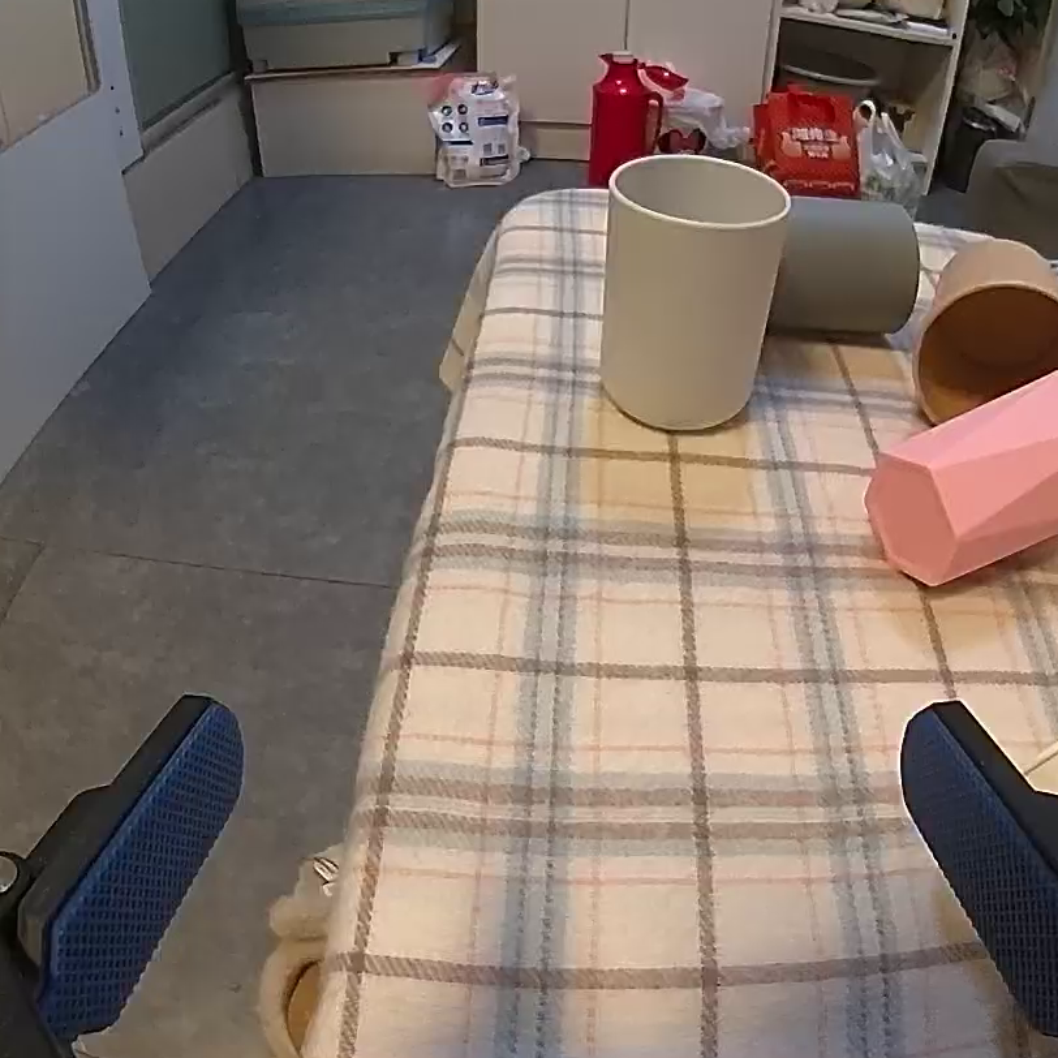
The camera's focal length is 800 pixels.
<question>If a laser pointer's dot moved from the beige cup at 697,229 to the brown paper cup at 1001,323 on a screen displaying this picture, would it travel right or left?</question>
<answer>right</answer>
<question>If this photo were rotated 180 degrees, which side of the brown paper cup at 1001,323 would the beige cup at 697,229 be on: right or left?</question>
<answer>right</answer>
